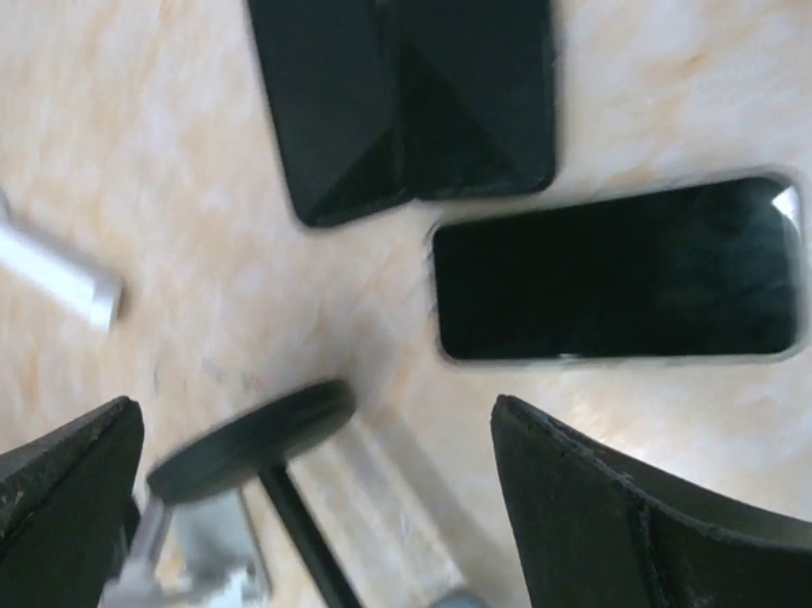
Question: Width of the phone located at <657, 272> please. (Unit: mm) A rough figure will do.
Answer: 68

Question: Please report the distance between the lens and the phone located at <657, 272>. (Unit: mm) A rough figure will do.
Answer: 244

